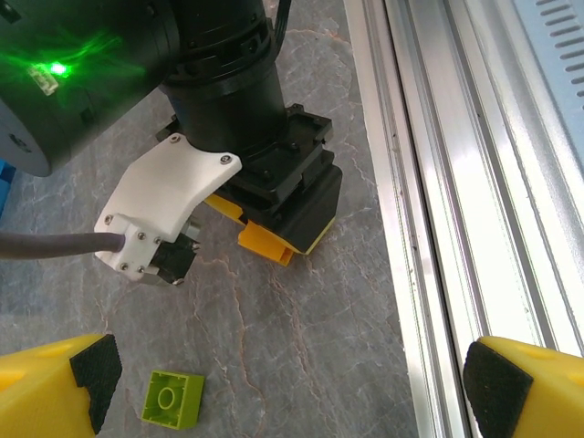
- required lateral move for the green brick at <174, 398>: left
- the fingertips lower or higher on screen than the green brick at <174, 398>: higher
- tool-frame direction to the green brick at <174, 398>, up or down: down
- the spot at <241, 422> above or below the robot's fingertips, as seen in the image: below
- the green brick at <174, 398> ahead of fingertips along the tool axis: 90 millimetres
